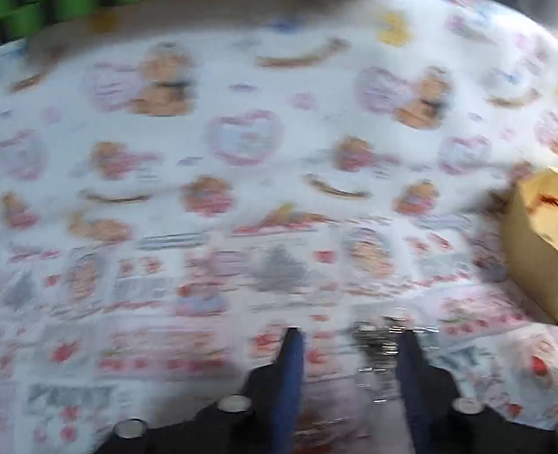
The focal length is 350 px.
Can you measure the surface at (545, 116) to the surface at (147, 201)?
=> Approximately 25.7 cm.
Which lies at a shorter distance from the camera: the surface at (478, 64) or the surface at (557, 196)?
=> The surface at (478, 64).
Tell me how far it is between the surface at (333, 239) and the surface at (64, 292).
=> Approximately 16.9 cm.
how far away is the surface at (64, 292) from the camera in this shot
=> Approximately 18.0 cm.
